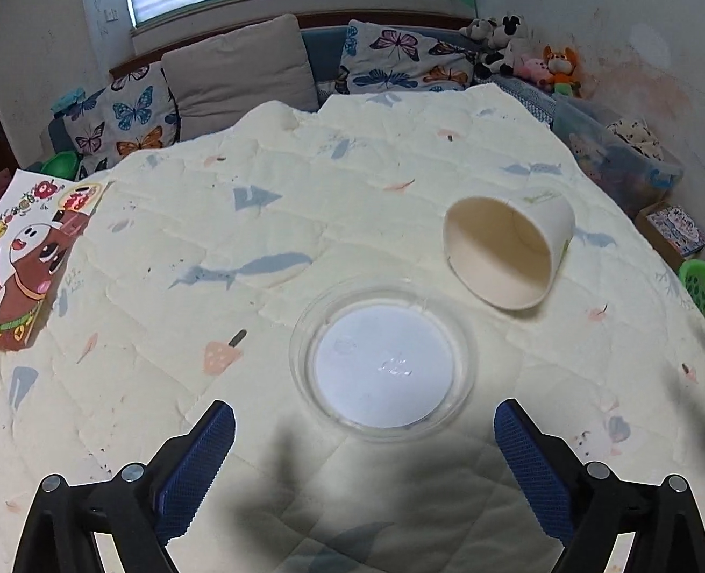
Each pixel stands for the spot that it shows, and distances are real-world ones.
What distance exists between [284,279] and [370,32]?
1408 millimetres

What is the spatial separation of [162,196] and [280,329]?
0.754 ft

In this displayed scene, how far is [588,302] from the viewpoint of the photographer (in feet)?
0.643

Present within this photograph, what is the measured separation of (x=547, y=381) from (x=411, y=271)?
111mm

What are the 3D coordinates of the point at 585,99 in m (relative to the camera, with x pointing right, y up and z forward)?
(0.916, 0.775, 0.920)

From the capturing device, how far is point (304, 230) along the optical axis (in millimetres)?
248

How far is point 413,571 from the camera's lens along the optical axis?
10.4 centimetres

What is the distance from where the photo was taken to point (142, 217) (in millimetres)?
283

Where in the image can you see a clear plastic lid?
(383,360)

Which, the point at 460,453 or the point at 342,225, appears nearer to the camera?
the point at 460,453

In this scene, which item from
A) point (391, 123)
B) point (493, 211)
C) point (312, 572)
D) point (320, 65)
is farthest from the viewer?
point (320, 65)

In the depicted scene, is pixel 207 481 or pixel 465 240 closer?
pixel 207 481

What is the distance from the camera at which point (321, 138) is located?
0.355m

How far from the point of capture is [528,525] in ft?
0.363

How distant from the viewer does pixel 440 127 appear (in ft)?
1.204

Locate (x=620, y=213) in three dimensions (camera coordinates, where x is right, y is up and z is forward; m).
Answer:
(0.293, 0.087, 0.270)

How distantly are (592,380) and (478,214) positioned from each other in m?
0.125

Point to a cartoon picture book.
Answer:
[22,257]

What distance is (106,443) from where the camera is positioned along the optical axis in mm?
143

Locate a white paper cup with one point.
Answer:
(511, 252)
